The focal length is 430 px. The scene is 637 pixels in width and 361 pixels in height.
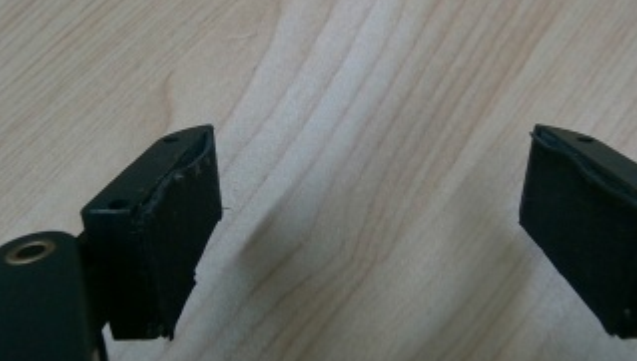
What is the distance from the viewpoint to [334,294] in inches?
4.23

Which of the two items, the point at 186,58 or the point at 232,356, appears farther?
the point at 186,58

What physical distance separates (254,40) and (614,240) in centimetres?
11.0

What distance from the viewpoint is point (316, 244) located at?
0.368 ft

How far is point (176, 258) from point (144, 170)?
0.055ft

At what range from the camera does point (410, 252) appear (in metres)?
0.108

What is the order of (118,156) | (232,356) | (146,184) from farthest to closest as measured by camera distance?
(118,156) > (232,356) > (146,184)

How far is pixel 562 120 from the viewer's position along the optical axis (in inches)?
4.52

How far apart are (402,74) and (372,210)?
0.138 feet

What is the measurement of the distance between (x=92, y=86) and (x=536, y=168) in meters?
0.128

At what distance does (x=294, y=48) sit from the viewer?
0.133 meters

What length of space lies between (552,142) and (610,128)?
0.043 meters

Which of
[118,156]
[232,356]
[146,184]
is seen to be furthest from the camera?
[118,156]

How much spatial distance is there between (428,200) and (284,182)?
39 mm

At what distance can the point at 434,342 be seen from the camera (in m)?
0.101

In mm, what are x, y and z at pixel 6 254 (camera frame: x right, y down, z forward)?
(-47, 11, 69)

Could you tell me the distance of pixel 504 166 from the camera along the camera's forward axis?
113 mm

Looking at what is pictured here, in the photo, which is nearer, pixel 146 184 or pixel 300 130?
pixel 146 184

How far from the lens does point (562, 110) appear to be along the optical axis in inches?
4.56

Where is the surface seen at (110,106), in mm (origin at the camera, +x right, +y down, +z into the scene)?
(-63, -23, 134)

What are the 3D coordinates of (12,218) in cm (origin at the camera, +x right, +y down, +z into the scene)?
(-8.5, 1.0, 12.5)

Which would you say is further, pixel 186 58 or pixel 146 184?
pixel 186 58

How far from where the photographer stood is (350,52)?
130 millimetres
